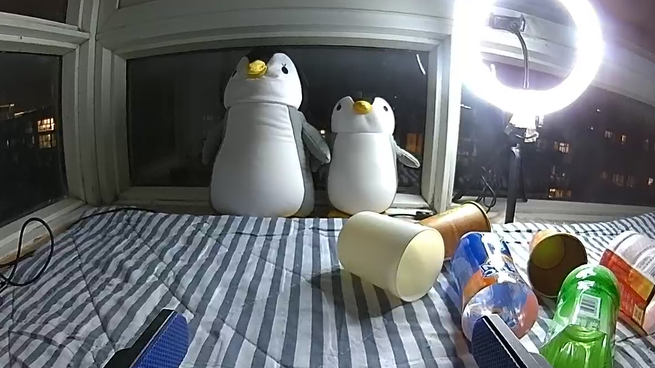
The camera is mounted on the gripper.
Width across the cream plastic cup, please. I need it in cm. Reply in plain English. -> 7.1cm, roughly.
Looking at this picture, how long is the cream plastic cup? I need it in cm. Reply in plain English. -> 11.2cm.
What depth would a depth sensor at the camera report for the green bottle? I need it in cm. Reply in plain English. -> Its depth is about 18.3cm.
